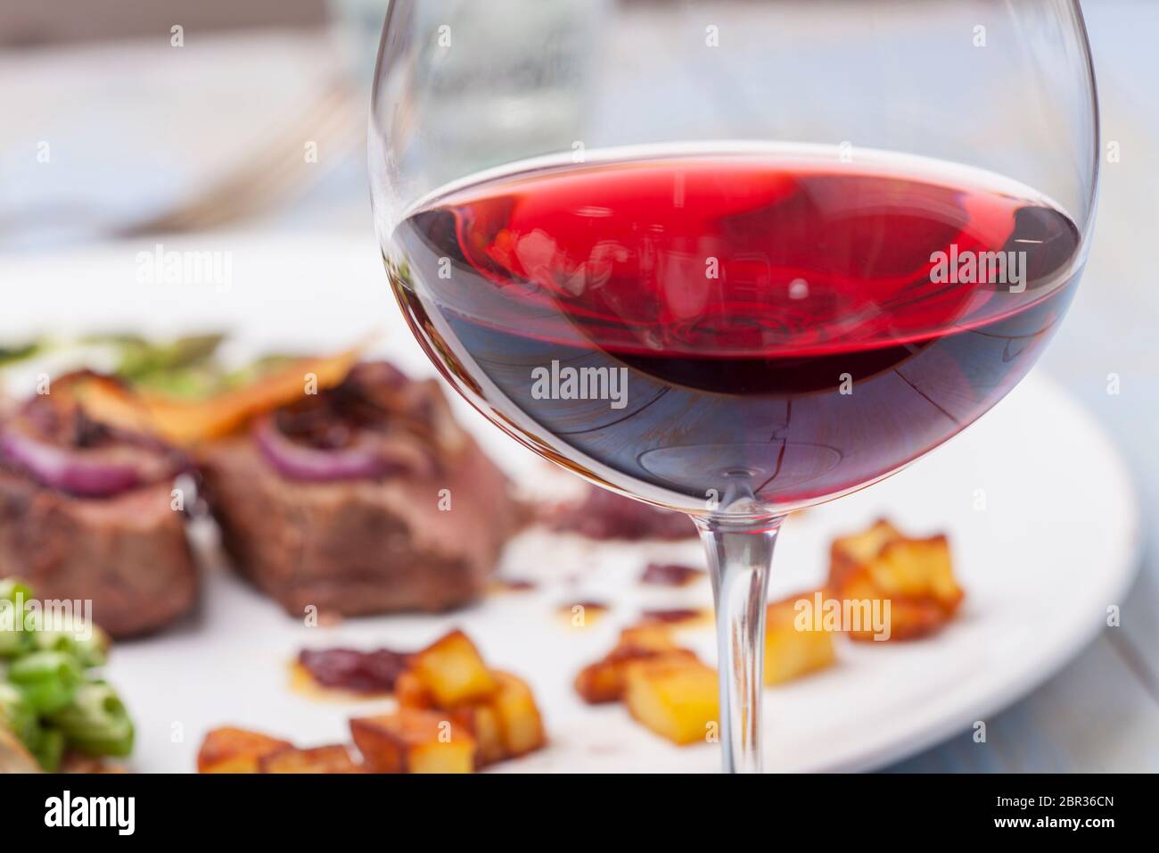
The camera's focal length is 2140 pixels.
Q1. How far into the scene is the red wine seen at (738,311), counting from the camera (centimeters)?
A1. 26.6 centimeters.

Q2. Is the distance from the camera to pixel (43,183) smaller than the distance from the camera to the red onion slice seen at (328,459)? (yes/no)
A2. No.

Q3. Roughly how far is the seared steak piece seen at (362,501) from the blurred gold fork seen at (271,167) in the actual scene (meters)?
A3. 0.263 meters.

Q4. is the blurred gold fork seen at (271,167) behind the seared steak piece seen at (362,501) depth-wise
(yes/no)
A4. Yes.

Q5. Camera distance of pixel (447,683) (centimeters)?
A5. 36.1 centimeters.

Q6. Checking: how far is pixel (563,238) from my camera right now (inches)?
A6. 10.8 inches.

